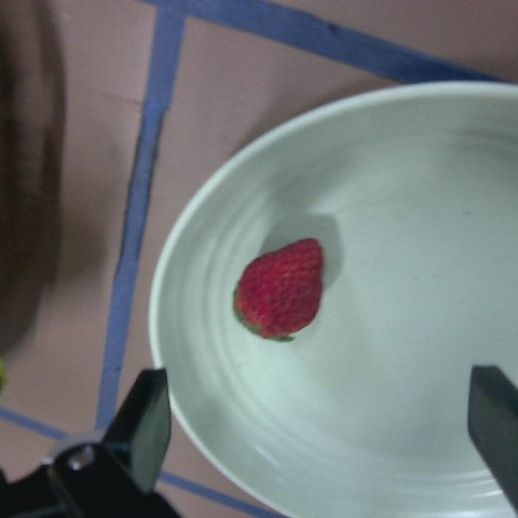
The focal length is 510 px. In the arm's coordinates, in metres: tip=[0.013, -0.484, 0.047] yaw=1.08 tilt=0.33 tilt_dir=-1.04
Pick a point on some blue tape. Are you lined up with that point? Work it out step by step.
Blue tape: pixel (171, 18)
Going straight down, the gripper lands at: (330, 315)
Error right in the image ≈ -0.052 m
Error up in the image ≈ 0.102 m
Image right, in the arm's axes = (cos(yaw), sin(yaw)) = (cos(1.08), sin(1.08)) = (0.471, 0.882)
Image up, in the arm's axes = (-sin(yaw), cos(yaw)) = (-0.882, 0.471)
Move = error right × image right + error up × image up = -0.052 × (0.471, 0.882) + 0.102 × (-0.882, 0.471) = (-0.114, 0.002) m
New position = tip + move = (0.013, -0.484) + (-0.114, 0.002) = (-0.101, -0.482) m
Distance to move = √((-0.114)² + 0.002²) = 0.114 m
Lined up (within 0.02 m)? 0.114 ≥ 0.02, so no
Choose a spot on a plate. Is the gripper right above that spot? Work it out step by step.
Plate: pixel (459, 202)
Going straight down, the gripper lands at: (330, 315)
Error right in the image ≈ 0.040 m
Error up in the image ≈ 0.049 m
Image right, in the arm's axes = (cos(yaw), sin(yaw)) = (cos(1.08), sin(1.08)) = (0.471, 0.882)
Image up, in the arm's axes = (-sin(yaw), cos(yaw)) = (-0.882, 0.471)
Move = error right × image right + error up × image up = 0.040 × (0.471, 0.882) + 0.049 × (-0.882, 0.471) = (-0.024, 0.058) m
New position = tip + move = (0.013, -0.484) + (-0.024, 0.058) = (-0.011, -0.426) m
Distance to move = √((-0.024)² + 0.058²) = 0.063 m
Lined up (within 0.02 m)? 0.063 ≥ 0.02, so no
